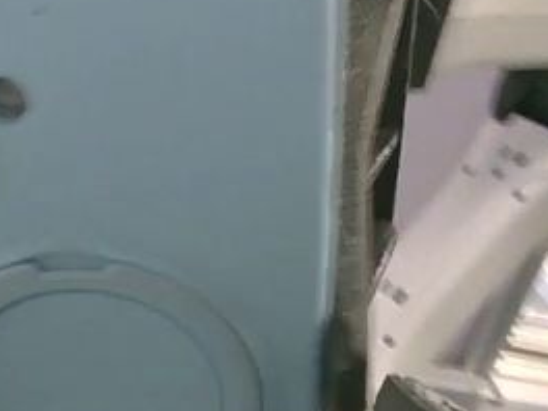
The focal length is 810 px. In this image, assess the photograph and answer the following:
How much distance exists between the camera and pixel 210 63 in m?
0.107

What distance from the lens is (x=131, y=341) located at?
4.91 inches

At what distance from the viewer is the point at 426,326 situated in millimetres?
459

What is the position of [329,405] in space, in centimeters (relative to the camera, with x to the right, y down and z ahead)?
(0.9, 3.3, 13.3)

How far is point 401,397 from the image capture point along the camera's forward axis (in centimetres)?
13.6

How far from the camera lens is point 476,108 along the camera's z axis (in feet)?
2.603

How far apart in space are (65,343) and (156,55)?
4.8 cm

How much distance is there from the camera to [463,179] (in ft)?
1.598

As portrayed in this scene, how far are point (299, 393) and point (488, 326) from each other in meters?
0.688

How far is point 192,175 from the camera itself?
0.114m

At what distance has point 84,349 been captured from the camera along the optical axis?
0.125 metres

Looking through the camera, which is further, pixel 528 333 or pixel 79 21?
pixel 528 333

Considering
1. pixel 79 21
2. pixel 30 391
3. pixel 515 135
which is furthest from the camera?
pixel 515 135

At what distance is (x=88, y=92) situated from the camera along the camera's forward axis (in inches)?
4.25

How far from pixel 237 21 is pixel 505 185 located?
15.34 inches

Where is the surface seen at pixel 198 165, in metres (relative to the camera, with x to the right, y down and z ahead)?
(-0.011, -0.006, 0.113)

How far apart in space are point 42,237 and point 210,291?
2.6 cm

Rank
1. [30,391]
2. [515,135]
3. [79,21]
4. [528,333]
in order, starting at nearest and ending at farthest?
1. [79,21]
2. [30,391]
3. [515,135]
4. [528,333]

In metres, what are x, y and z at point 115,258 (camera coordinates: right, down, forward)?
(-0.024, 0.008, 0.119)

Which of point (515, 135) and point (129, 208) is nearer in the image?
point (129, 208)

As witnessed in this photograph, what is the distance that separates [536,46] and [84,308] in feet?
1.082

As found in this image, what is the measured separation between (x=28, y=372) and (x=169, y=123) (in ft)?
0.160

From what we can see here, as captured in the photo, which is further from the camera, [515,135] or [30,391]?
[515,135]
